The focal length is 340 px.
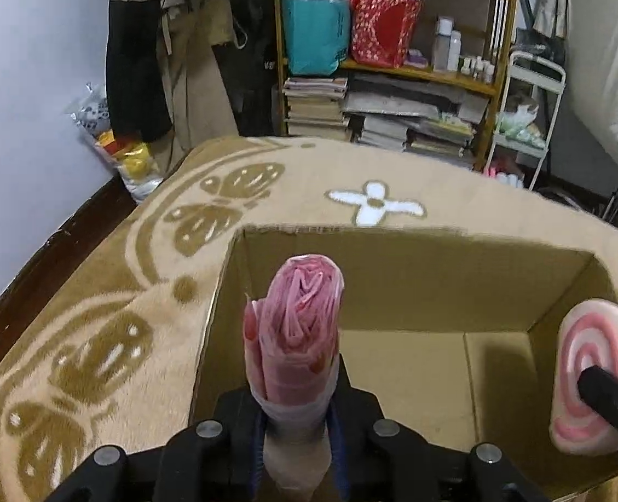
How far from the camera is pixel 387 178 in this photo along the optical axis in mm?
431

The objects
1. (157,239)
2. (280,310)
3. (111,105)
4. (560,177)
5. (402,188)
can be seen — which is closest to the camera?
(280,310)

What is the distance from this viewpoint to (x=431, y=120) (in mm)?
994

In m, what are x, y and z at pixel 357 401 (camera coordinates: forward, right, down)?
(0.090, 0.014, 0.043)

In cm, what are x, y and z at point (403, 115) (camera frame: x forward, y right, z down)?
(100.7, 30.6, -44.3)

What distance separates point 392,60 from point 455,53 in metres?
0.229

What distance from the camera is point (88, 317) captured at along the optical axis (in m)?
0.277

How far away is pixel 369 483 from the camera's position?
6.1 cm

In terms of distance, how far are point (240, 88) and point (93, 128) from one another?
19.28 inches

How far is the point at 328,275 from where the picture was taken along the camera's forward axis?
8.1 centimetres

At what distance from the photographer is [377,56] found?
87.8 cm

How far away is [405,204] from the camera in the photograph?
1.267ft

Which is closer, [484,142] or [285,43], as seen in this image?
[285,43]

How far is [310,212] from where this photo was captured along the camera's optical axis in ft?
1.209

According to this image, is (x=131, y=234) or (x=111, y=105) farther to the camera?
(x=111, y=105)

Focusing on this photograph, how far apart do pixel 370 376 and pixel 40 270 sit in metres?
1.112

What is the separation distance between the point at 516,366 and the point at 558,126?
1.281m

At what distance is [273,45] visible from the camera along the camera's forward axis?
969 mm

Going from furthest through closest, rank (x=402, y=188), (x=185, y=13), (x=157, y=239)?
(x=185, y=13)
(x=402, y=188)
(x=157, y=239)

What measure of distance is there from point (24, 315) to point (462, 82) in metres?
1.564

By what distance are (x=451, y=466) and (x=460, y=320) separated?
0.644 feet

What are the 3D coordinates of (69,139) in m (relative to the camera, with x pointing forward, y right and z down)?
(0.855, -0.768, -0.381)
